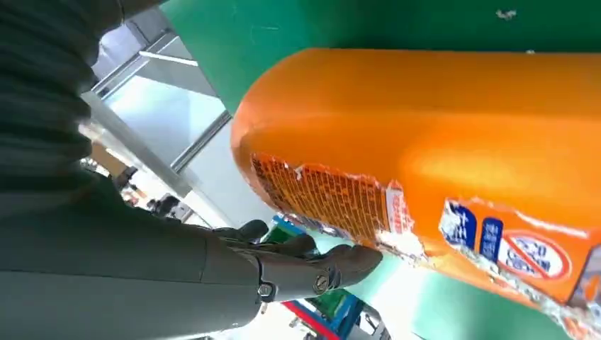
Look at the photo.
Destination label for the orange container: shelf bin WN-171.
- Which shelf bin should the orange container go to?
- Shelf bin WN-171
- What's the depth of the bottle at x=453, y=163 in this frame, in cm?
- 7.7 centimeters
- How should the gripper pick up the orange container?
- Grip it gently but firmly around its body, avoiding the torn, peeling labels.
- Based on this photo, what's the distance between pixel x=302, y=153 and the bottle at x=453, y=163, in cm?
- 4.9 centimeters
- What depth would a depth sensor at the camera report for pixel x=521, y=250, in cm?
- 7.5 centimeters
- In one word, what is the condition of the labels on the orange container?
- Torn
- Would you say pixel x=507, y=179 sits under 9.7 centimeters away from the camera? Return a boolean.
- true
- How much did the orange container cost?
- Can't tell from the photo.
